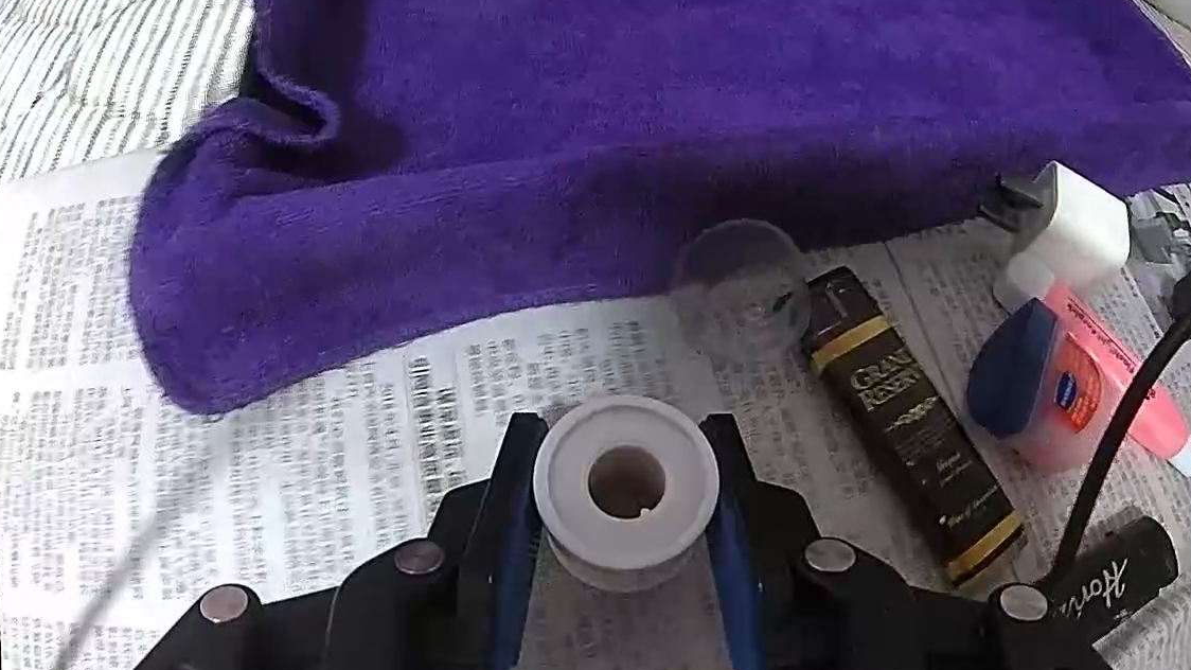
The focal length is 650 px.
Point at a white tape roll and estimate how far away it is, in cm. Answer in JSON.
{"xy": [627, 476], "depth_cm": 10.2}
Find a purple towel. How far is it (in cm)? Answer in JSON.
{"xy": [692, 46], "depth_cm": 19.0}
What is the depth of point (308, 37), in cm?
15.3
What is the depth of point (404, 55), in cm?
17.8
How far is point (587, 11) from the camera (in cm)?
19.6
